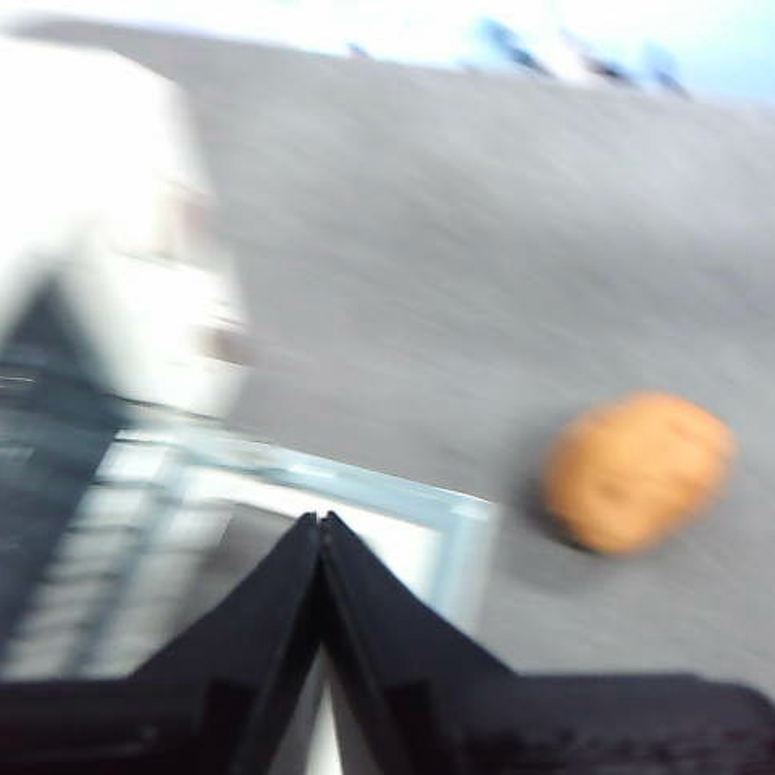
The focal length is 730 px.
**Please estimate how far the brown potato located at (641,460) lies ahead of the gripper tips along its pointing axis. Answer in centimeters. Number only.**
21.3

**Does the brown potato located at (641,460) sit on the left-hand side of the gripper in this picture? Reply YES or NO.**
NO

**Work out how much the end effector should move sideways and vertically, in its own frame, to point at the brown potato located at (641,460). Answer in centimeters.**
right: 15.3, down: 8.5

